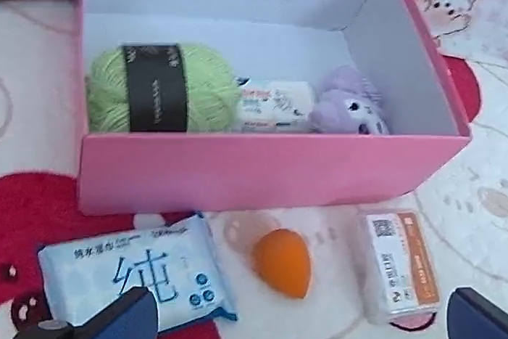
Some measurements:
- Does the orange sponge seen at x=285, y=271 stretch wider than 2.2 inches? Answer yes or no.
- no
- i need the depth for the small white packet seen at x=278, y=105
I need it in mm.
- Roughly 461 millimetres.
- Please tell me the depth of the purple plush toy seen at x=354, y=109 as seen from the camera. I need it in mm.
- The camera is 469 millimetres from the purple plush toy seen at x=354, y=109.
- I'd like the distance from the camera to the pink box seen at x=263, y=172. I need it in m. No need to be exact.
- Looks like 0.37 metres.
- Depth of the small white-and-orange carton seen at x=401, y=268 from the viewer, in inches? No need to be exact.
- About 16 inches from the camera.
